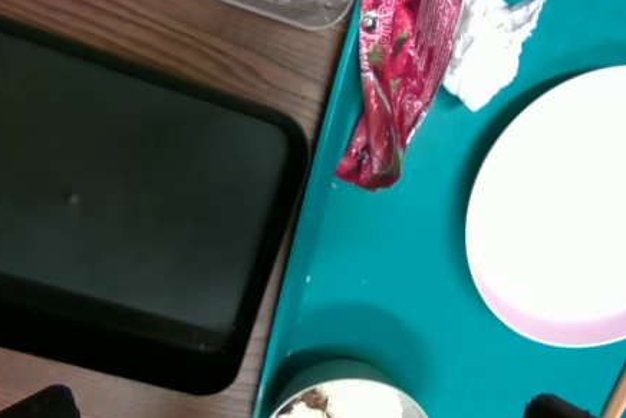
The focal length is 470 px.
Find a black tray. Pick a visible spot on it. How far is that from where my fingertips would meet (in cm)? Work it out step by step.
Where the fingertips would meet: at (298, 412), depth ≈ 9.5 cm
Black tray: at (73, 187), depth ≈ 29.6 cm
Forward = object depth - fingertip depth = 29.6 - 9.5 = 20.1 cm
Right of the fingertips ≈ -14.5 cm
Down from the fingertips ≈ -7.2 cm
Total distance = sqrt(forward^2 + right^2 + down^2) = sqrt(20.1^2 + (-14.5)^2 + (-7.2)^2) = 25.8 cm
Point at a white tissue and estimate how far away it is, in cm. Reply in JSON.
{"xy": [494, 29], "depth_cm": 24.7}
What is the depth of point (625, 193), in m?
0.317
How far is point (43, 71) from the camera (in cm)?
27.5
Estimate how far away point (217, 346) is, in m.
0.336
